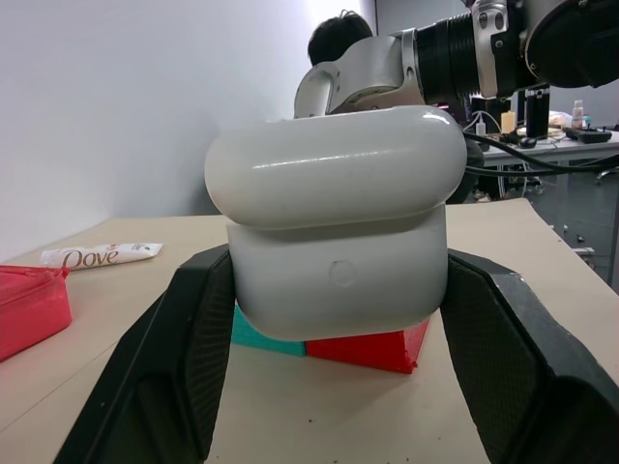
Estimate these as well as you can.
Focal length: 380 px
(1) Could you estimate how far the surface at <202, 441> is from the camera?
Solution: 6.8cm
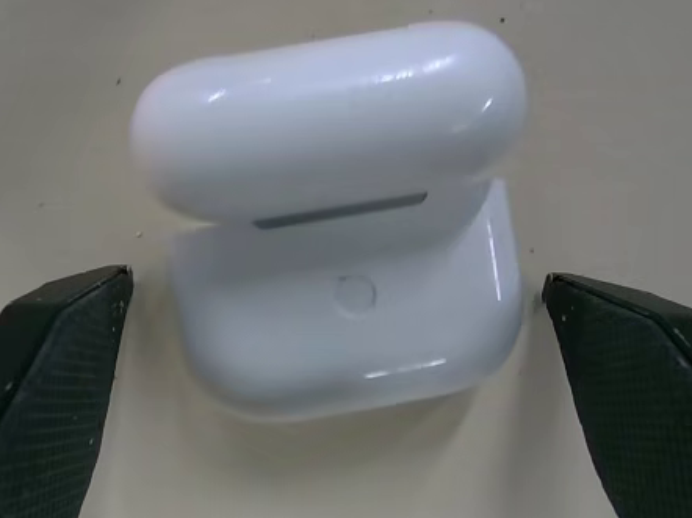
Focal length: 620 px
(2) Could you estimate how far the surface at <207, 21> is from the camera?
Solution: 11.2cm
